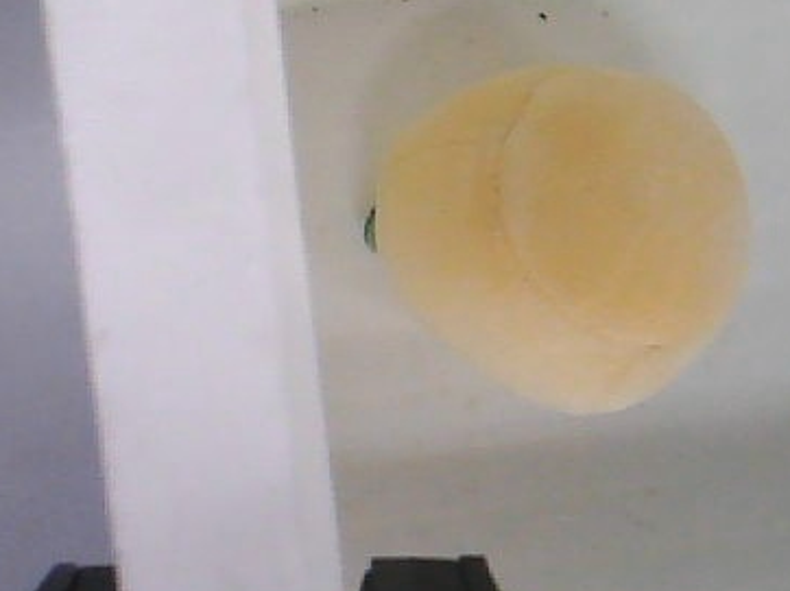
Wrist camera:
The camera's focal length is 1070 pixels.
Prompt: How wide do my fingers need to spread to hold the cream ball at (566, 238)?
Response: 8.2 cm

